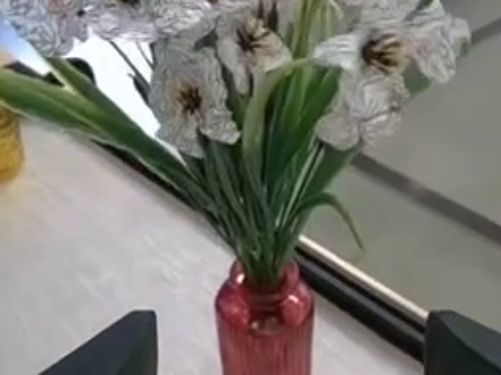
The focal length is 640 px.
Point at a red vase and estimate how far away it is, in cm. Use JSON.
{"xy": [266, 360], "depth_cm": 34.0}
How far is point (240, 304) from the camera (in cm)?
33.1
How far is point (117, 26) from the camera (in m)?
0.164
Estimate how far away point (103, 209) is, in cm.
58.0
